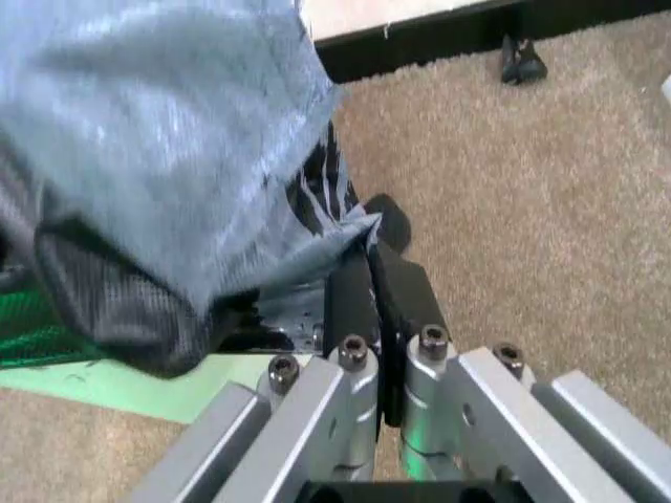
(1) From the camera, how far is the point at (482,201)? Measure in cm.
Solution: ~36.7 centimeters
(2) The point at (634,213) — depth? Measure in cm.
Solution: ~33.2 centimeters
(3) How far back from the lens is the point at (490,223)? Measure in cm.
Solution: ~35.6 centimeters
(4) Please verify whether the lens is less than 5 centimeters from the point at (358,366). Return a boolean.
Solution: false
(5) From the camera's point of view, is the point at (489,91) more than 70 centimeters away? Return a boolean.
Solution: false
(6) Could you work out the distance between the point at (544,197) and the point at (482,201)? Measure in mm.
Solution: ~62 millimeters
